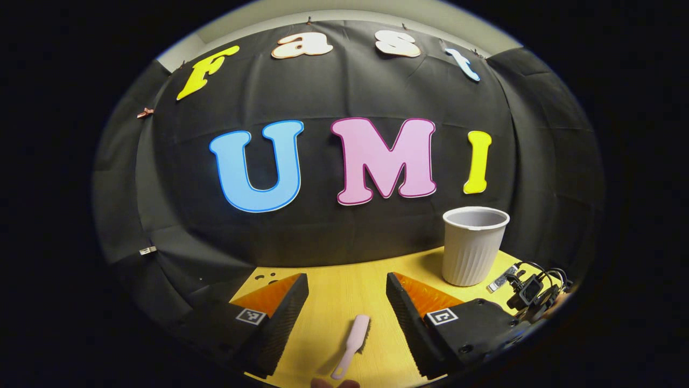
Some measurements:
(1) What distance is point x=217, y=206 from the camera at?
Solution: 50.5 cm
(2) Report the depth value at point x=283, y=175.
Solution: 49.7 cm
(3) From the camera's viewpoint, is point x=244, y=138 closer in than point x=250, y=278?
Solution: yes
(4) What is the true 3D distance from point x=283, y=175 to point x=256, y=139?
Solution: 16.5 cm
